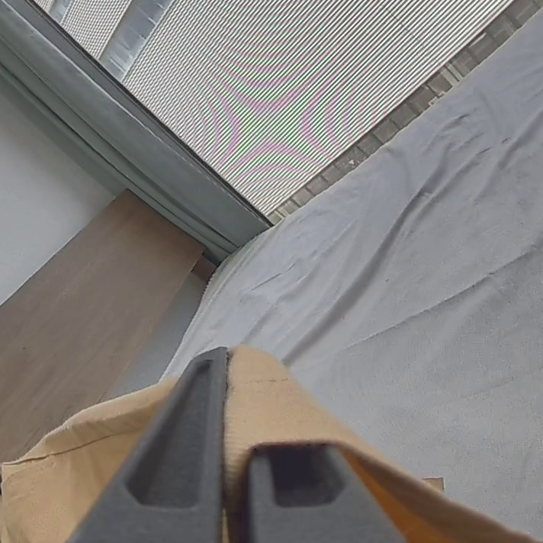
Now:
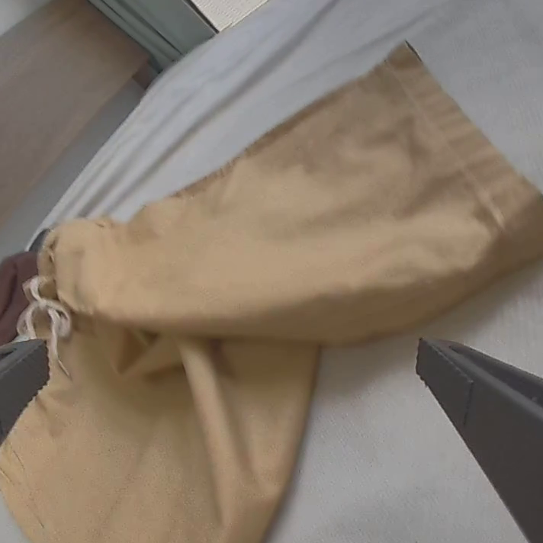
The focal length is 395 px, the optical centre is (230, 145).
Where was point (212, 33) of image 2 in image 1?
[263, 225]
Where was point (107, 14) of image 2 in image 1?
[162, 213]
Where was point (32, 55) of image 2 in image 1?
[98, 261]
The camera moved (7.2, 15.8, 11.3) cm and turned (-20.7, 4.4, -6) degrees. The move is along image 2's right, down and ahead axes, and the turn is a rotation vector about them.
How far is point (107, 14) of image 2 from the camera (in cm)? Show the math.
Match in image 1: (162, 213)
Lens distortion: too large to triangulate
Estimated depth ~ 134.8 cm
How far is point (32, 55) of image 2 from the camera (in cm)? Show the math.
Match in image 1: (98, 261)
Lens distortion: too large to triangulate
Estimated depth ~ 114.4 cm
